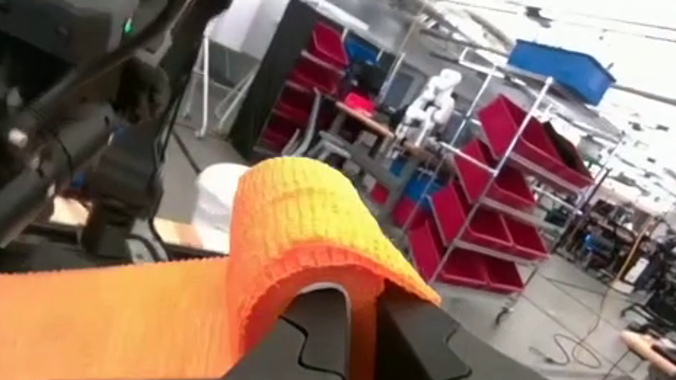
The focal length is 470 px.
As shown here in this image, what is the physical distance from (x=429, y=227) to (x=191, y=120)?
106.43 inches

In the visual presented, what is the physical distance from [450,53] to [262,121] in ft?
7.293

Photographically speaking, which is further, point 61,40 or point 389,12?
point 389,12

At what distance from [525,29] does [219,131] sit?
10.247ft

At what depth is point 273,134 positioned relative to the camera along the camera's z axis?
451.2cm

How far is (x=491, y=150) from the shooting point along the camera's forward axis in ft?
10.004

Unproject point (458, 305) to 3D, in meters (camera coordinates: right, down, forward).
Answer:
(0.913, 0.884, 3.649)

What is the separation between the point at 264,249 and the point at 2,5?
19.1cm

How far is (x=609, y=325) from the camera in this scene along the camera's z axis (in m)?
4.562

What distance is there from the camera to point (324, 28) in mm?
4634

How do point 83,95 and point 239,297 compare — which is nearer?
point 239,297

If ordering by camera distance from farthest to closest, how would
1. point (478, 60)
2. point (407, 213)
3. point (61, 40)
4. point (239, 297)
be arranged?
point (478, 60), point (407, 213), point (61, 40), point (239, 297)

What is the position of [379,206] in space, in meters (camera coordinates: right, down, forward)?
(0.321, 0.129, 3.775)

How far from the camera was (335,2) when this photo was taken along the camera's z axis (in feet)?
16.698

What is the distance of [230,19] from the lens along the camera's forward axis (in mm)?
4623

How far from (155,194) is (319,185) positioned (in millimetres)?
500

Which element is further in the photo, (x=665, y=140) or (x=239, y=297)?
(x=665, y=140)

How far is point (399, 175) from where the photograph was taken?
11.928 ft

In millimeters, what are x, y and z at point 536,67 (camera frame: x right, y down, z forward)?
(1197, -740, 2933)

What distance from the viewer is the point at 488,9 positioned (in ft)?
15.802

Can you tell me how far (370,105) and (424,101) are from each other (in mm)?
900

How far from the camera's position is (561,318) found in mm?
4291

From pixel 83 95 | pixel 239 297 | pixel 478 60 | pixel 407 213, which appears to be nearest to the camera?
pixel 239 297
